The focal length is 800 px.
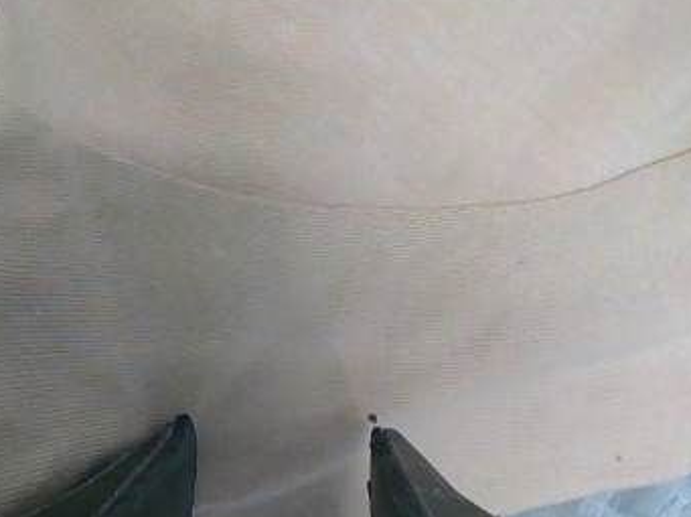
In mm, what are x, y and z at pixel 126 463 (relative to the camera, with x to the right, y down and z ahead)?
(-33, 30, 115)

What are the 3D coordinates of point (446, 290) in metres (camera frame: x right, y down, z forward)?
(0.023, 0.008, 0.182)

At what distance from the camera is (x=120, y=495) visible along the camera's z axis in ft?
0.33

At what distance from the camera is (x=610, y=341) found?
0.709ft

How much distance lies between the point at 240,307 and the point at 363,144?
42mm

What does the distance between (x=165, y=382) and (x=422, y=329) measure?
6.2cm

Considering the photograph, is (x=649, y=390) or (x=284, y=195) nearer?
(x=284, y=195)

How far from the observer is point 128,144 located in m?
0.14

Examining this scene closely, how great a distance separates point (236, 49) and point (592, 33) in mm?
93

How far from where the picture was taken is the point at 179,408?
14.7cm

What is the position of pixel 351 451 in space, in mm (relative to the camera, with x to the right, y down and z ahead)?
(1, 42, 170)

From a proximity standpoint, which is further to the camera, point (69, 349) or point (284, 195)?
point (284, 195)

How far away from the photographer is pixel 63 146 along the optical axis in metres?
0.13

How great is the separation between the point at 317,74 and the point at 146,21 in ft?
0.11

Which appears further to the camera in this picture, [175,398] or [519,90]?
[519,90]

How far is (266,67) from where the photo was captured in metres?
0.15

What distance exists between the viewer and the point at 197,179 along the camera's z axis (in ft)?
0.47

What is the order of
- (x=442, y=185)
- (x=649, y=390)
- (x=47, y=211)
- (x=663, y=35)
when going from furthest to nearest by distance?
(x=649, y=390), (x=663, y=35), (x=442, y=185), (x=47, y=211)

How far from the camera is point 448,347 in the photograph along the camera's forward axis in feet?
0.60

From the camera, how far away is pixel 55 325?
0.426 feet

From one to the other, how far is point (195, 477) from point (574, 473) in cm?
11.7

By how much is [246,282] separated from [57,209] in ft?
0.12

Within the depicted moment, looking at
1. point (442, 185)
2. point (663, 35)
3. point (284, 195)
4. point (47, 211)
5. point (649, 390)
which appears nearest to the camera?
point (47, 211)
